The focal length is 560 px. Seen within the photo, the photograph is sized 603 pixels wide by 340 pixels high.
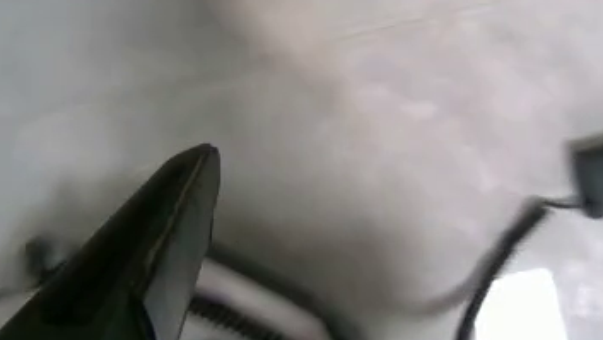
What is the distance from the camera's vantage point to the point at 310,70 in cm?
82.1

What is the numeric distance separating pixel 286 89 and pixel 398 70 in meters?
0.17

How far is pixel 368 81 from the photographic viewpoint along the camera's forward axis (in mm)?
806

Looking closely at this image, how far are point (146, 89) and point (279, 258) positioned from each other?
1.024 ft

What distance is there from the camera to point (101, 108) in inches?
33.95

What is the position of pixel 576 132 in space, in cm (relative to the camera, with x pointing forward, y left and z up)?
(73.3, -38.4, 5.3)

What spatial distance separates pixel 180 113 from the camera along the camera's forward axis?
846 mm

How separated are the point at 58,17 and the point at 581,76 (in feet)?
2.48

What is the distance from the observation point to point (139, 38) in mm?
857

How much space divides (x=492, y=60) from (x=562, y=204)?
8.87 inches

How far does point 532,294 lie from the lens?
736 mm

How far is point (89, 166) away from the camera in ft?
2.82

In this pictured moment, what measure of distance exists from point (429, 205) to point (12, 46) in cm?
64.3

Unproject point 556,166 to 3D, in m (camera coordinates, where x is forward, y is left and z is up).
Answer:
(0.737, -0.355, 0.005)

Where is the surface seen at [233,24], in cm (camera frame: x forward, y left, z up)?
(84.0, 9.5, 21.1)

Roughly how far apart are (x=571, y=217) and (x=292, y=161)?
0.40m

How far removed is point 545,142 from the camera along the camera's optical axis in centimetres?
74.0

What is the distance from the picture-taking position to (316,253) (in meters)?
0.80
